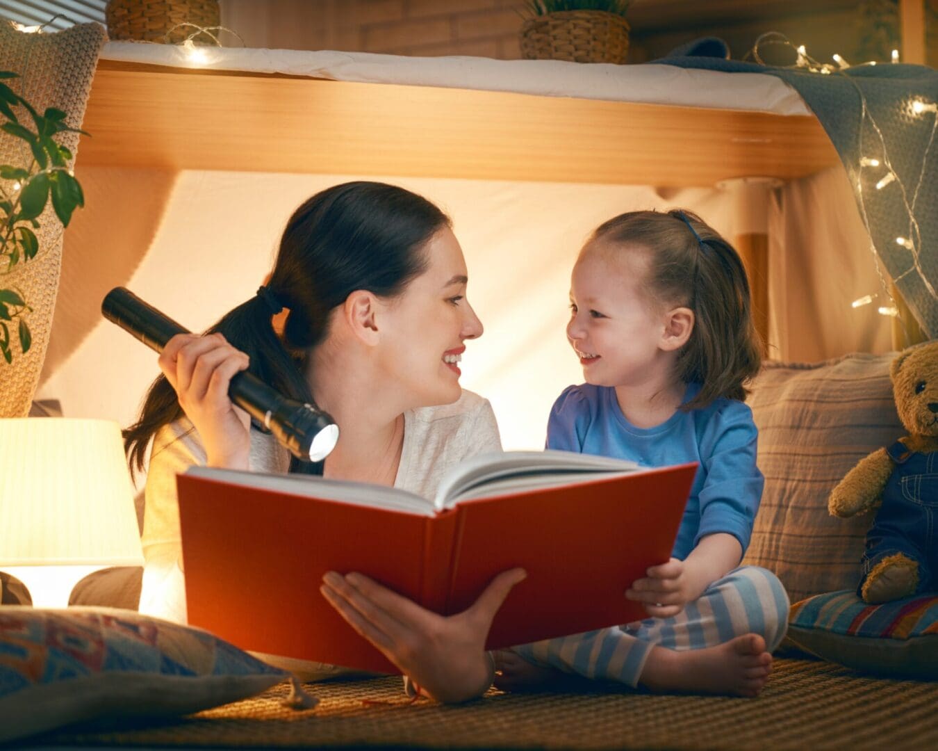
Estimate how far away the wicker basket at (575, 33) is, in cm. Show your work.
Endpoints: (520, 35), (629, 37)
Actual size ≈ 17.4 cm
Size in the image = sqrt((629 - 520)^2 + (37 - 35)^2) = 109 px
Focal length ≈ 1050 px
Distance from the camera = focal length * actual size / size in the image = 1050 * 17.4 / 109 = 167.6 cm
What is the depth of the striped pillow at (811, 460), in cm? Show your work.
Endpoints: (831, 359), (824, 593)
Actual size ≈ 34.4 cm
Size in the image = sqrt((831 - 824)^2 + (593 - 359)^2) = 234 px
Distance from the camera = focal length * actual size / size in the image = 1050 * 34.4 / 234 = 154.4 cm
